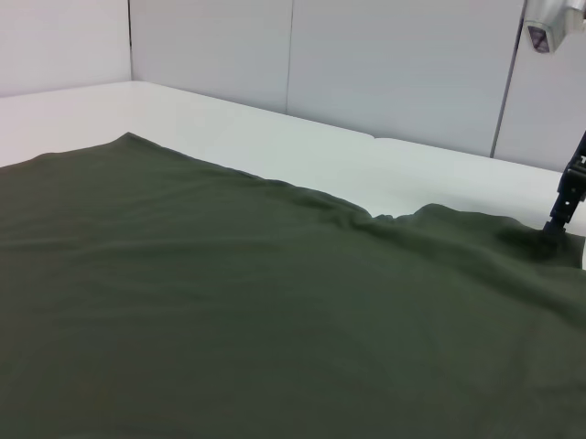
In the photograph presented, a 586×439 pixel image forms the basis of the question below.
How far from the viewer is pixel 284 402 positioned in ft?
1.088

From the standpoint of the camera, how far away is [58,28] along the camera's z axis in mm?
1013

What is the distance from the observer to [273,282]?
0.461 m

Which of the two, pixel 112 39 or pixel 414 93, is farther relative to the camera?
pixel 112 39

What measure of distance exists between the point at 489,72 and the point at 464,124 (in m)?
0.084

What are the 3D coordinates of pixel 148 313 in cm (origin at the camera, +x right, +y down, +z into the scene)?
(-10.1, 6.6, 40.9)

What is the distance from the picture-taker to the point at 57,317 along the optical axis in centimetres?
39.7

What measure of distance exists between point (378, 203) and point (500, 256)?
17.0cm

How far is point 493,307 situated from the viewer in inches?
17.56

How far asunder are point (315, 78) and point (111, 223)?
55.4 cm

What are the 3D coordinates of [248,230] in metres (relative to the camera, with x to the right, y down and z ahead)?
(-0.038, 0.006, 0.552)

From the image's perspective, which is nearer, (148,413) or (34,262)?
(148,413)

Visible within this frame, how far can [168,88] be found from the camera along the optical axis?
1.152 metres

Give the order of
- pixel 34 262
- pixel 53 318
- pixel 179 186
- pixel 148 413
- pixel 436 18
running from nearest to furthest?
pixel 148 413
pixel 53 318
pixel 34 262
pixel 179 186
pixel 436 18

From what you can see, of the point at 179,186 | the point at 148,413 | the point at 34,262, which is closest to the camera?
the point at 148,413

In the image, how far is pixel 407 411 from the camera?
0.333 m

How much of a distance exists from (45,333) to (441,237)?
359 millimetres

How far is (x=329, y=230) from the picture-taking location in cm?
56.4

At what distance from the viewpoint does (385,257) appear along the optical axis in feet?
1.690

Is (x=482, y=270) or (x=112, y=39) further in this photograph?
(x=112, y=39)

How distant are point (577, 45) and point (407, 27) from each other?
0.240m

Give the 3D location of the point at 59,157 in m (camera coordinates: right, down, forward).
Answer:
(-0.282, -0.082, 0.699)

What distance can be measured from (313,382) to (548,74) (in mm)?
637
